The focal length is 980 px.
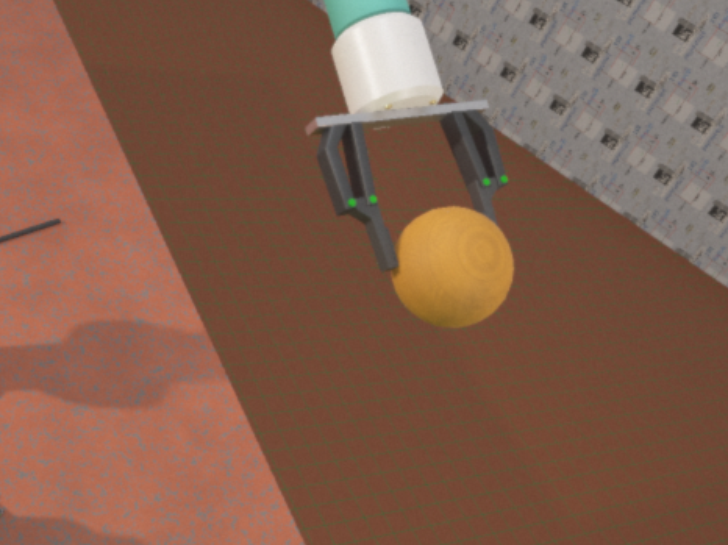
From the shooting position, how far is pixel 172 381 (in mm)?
918

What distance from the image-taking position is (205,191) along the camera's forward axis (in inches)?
87.66

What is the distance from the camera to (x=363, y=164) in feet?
1.952

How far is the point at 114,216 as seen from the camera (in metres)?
1.062

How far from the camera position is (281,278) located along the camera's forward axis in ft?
6.897

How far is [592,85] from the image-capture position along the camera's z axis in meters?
2.830

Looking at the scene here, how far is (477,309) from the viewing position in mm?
587

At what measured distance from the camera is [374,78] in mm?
605
